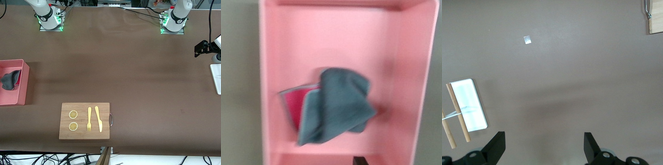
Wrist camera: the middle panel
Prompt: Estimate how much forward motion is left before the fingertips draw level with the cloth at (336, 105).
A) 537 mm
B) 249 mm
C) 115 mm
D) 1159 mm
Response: B

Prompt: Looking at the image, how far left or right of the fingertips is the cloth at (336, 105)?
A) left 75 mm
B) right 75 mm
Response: B

